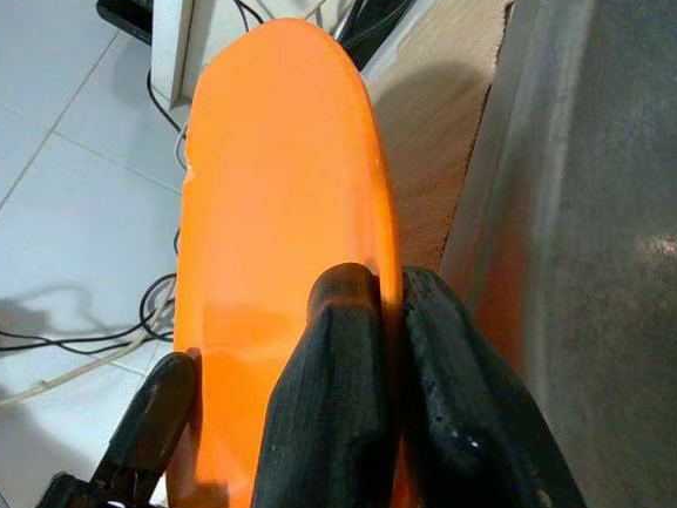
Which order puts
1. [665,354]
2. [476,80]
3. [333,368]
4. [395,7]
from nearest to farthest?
1. [333,368]
2. [665,354]
3. [476,80]
4. [395,7]

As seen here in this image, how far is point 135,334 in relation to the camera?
716 millimetres

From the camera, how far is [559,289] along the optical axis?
0.375 feet

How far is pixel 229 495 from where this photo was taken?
0.231 metres

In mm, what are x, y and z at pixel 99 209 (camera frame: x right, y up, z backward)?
(-374, 70, -729)

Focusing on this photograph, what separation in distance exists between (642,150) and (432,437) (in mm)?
123

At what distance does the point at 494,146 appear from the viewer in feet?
0.500

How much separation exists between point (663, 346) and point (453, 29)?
0.199m

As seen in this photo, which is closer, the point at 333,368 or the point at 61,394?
the point at 333,368

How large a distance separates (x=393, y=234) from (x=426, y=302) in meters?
0.017

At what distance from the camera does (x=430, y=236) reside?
0.164 meters

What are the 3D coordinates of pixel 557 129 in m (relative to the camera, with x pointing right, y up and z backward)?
(0.064, 0.036, -0.134)

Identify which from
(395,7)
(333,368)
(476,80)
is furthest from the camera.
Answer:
(395,7)

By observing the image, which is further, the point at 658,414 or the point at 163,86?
the point at 163,86

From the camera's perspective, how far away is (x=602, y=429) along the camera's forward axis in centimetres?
9.8

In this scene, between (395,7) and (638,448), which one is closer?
(638,448)

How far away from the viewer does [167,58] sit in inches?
26.62

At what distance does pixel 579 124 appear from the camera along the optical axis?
13.6cm

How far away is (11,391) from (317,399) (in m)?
0.770

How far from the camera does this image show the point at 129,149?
29.74 inches

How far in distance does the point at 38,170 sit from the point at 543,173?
78.1cm

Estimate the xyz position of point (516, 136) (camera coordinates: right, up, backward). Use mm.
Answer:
(55, 37, -144)

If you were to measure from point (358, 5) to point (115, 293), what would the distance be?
54.9 centimetres
